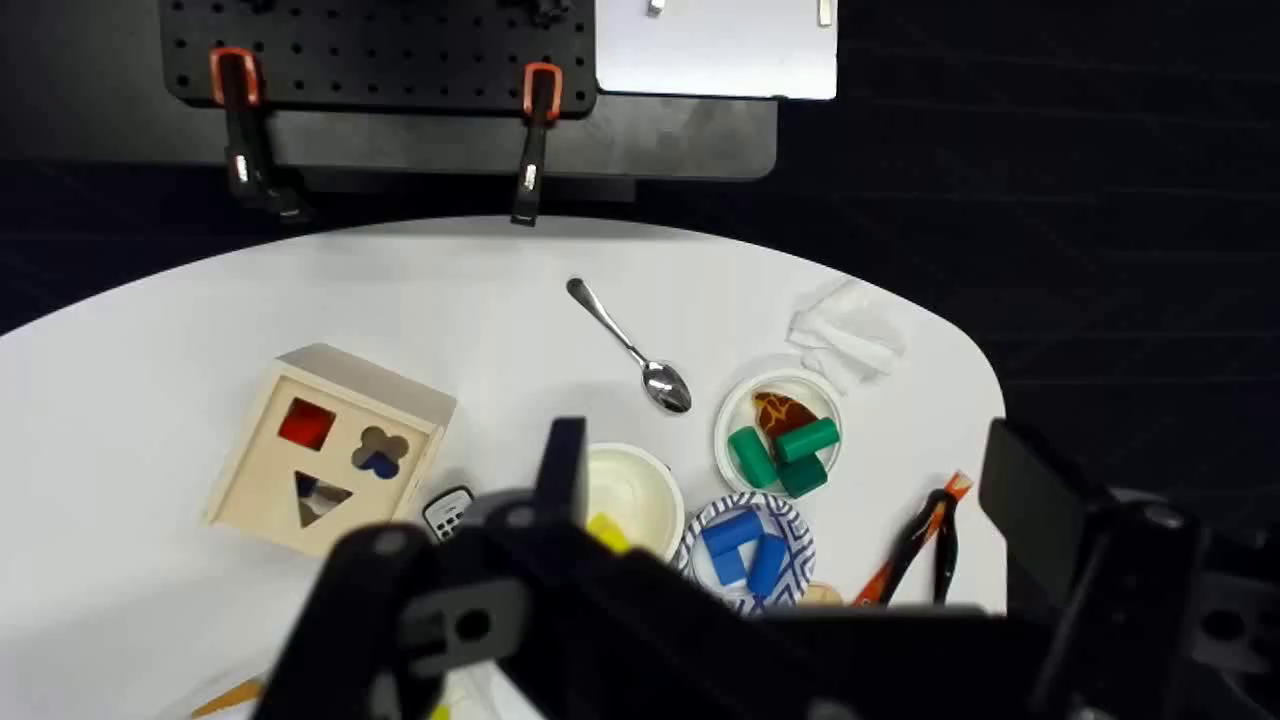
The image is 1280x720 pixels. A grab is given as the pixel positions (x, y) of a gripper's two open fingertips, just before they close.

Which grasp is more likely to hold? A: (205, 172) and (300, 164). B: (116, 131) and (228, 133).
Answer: A

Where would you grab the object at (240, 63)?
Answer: [[215, 135], [274, 127]]

